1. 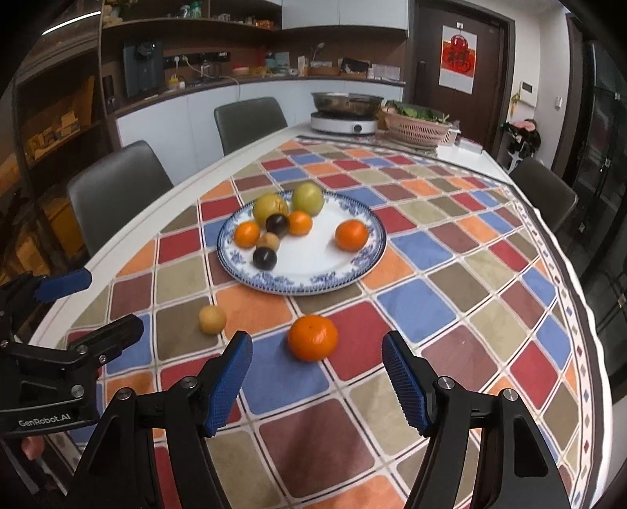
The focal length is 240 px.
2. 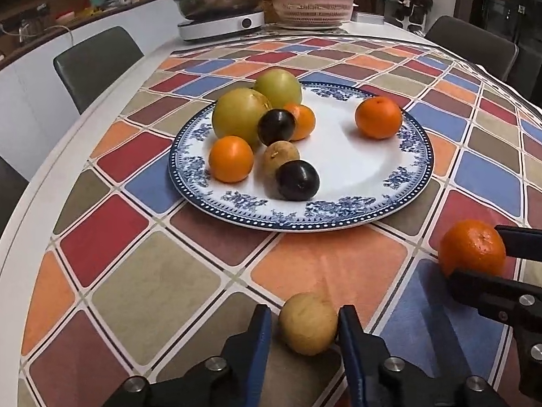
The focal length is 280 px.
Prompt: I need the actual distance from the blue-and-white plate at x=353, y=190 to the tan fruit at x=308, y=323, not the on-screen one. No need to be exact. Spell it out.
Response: ten centimetres

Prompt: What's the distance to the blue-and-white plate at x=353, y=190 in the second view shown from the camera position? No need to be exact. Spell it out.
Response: eighteen centimetres

